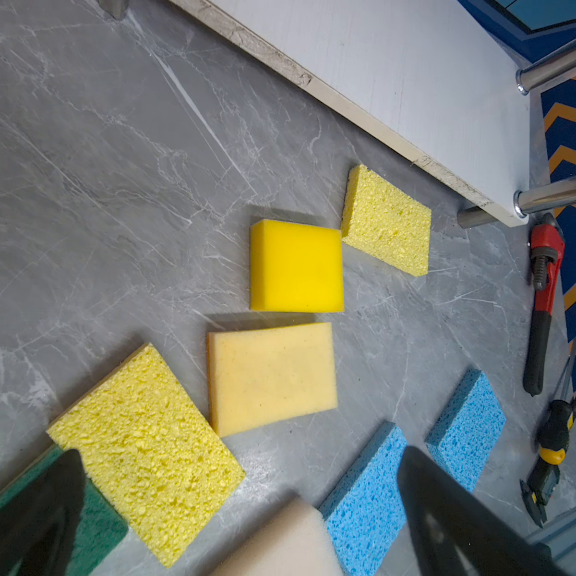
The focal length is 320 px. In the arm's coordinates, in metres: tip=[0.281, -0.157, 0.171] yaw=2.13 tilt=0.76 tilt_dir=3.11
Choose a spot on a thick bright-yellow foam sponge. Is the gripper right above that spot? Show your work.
Thick bright-yellow foam sponge: pixel (159, 462)
Spot straight below the gripper: (147, 392)
Error right in the picture ≈ 0.010 m
Error up in the picture ≈ -0.043 m
Picture right, in the arm's axes = (cos(yaw), sin(yaw)) = (cos(2.13), sin(2.13)) = (-0.531, 0.848)
Picture up, in the arm's axes = (-sin(yaw), cos(yaw)) = (-0.848, -0.531)
Move = error right × picture right + error up × picture up = 0.010 × (-0.531, 0.848) + (-0.043) × (-0.848, -0.531) = (0.031, 0.031) m
New position = tip + move = (0.281, -0.157) + (0.031, 0.031) = (0.312, -0.126) m
Length of the move = √(0.031² + 0.031²) = 0.044 m
Lined up (within 0.02 m)? 0.044 ≥ 0.02, so no
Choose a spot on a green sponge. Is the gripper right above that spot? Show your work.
Green sponge: pixel (102, 531)
Spot straight below the gripper: (147, 392)
Error right in the picture ≈ -0.023 m
Error up in the picture ≈ -0.073 m
Picture right, in the arm's axes = (cos(yaw), sin(yaw)) = (cos(2.13), sin(2.13)) = (-0.531, 0.848)
Picture up, in the arm's axes = (-sin(yaw), cos(yaw)) = (-0.848, -0.531)
Move = error right × picture right + error up × picture up = -0.023 × (-0.531, 0.848) + (-0.073) × (-0.848, -0.531) = (0.074, 0.019) m
New position = tip + move = (0.281, -0.157) + (0.074, 0.019) = (0.355, -0.138) m
Length of the move = √(0.074² + 0.019²) = 0.076 m
Lined up (within 0.02 m)? 0.076 ≥ 0.02, so no
